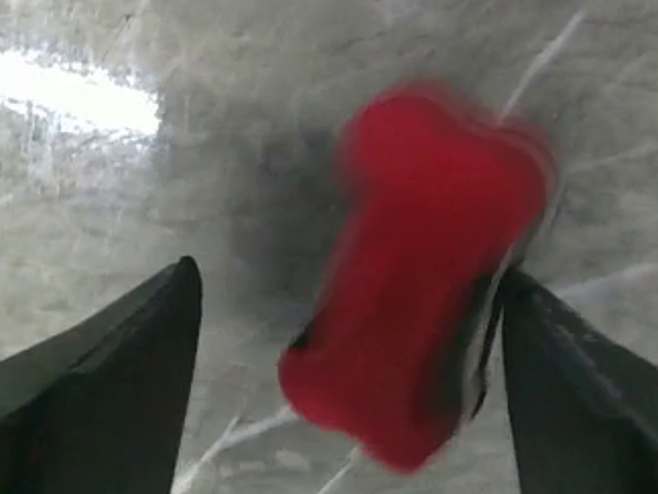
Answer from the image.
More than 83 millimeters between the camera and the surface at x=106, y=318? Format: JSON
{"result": true}
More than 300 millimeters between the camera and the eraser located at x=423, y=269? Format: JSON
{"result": false}
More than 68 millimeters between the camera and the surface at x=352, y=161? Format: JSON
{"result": true}
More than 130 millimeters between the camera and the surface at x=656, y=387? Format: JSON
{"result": false}
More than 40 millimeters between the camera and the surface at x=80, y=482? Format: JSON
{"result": true}
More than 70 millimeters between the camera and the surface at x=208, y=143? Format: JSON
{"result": true}
